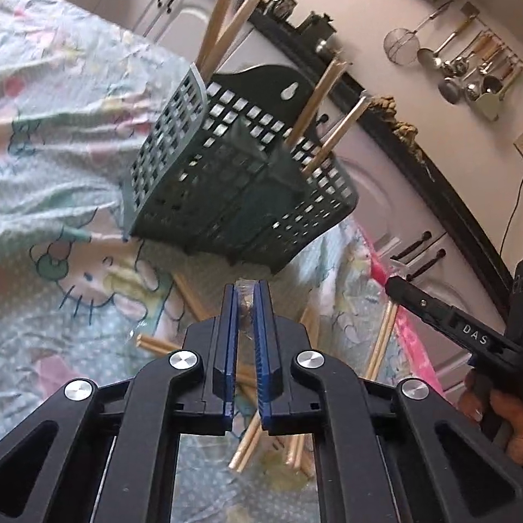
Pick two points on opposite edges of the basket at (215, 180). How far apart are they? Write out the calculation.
Physical span ≈ 16.9 cm
Edges: (225, 256), (270, 65)
Span in the image = sqrt((270 - 225)^2 + (256 - 65)^2) = 196 px
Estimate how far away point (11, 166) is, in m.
0.20
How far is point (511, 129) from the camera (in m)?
0.96
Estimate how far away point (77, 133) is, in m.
0.27
